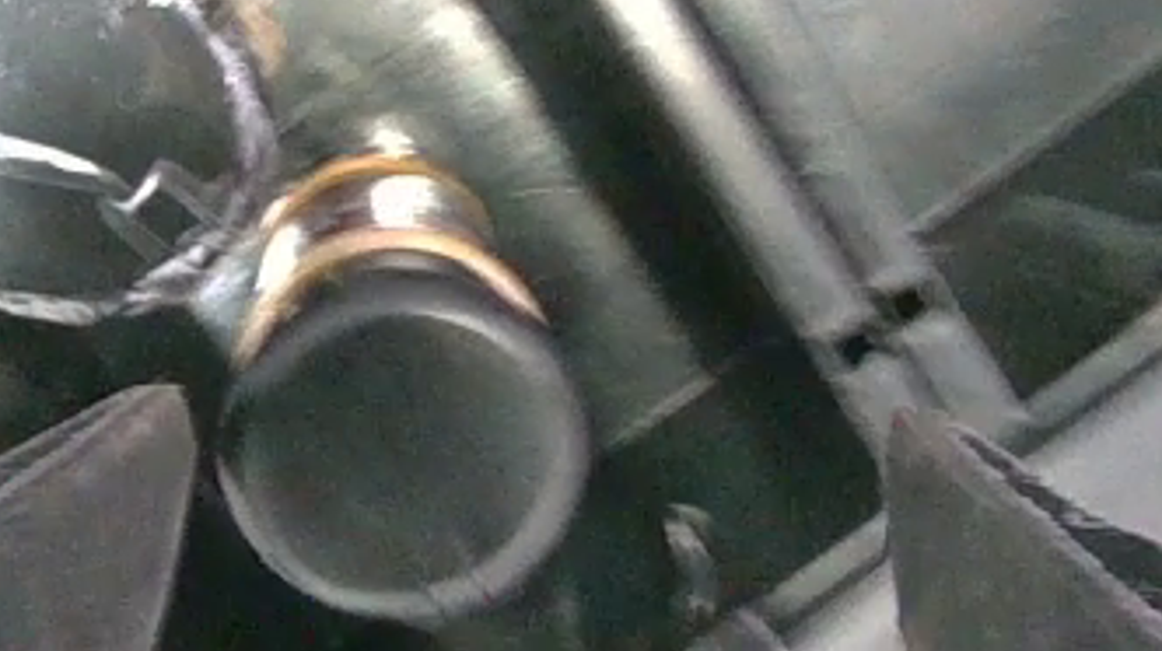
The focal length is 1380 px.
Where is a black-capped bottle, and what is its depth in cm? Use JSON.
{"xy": [393, 435], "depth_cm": 15.1}
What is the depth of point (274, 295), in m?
0.165
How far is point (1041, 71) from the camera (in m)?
0.271
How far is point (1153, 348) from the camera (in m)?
0.199
